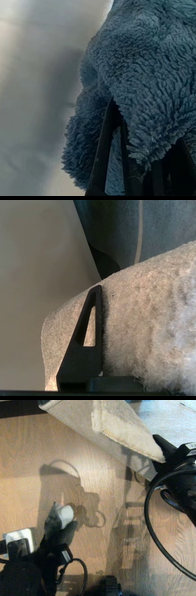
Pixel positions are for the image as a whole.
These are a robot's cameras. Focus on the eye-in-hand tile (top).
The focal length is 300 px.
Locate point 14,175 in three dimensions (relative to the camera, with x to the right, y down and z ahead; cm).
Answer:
(-10.7, 10.0, 38.9)

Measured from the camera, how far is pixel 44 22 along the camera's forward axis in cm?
31.7

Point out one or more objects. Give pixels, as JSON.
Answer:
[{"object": "cloth", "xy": [166, 62]}]

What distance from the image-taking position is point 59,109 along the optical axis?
34.8 centimetres

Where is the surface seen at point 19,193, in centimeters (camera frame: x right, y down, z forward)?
(-10.3, 12.6, 39.7)

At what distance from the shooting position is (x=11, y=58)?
0.335 m

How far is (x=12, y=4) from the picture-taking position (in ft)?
1.036

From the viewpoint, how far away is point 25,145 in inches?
14.61

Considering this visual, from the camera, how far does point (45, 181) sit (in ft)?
1.260

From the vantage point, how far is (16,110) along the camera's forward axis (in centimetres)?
35.7

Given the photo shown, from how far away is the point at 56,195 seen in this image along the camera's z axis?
0.389 m
